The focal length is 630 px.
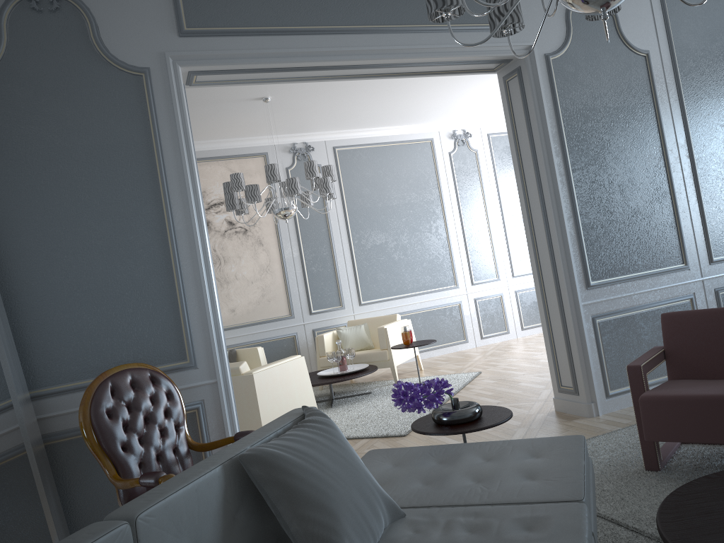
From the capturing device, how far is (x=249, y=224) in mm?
6756

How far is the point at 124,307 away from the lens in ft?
9.37

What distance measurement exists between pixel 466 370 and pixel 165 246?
12.6 ft

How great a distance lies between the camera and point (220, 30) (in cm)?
311

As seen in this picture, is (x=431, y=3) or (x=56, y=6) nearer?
(x=431, y=3)

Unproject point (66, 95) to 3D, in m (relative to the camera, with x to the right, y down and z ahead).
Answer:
(-1.34, -0.75, 2.85)

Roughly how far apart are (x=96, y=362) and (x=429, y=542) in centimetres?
189

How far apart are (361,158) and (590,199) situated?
12.5 ft

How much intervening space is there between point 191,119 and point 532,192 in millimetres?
3356

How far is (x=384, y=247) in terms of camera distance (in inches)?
286

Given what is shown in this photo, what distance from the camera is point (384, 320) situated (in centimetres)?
654

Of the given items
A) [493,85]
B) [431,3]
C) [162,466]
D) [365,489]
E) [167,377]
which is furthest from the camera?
[493,85]

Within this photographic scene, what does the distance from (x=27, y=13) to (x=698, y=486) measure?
3.23 meters

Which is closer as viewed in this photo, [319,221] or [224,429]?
[224,429]

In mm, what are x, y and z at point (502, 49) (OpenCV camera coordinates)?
(828, -1248, 3700)

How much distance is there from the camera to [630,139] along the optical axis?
13.0 feet

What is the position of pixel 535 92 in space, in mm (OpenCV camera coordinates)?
(1039, -1008, 3754)

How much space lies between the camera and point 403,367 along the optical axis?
6.94 m

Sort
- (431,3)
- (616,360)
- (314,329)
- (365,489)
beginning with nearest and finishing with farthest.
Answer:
(365,489), (431,3), (616,360), (314,329)

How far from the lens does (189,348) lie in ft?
9.59

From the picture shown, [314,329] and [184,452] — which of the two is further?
[314,329]

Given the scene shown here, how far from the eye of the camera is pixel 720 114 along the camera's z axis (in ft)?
13.9

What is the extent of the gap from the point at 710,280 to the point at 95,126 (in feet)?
12.4
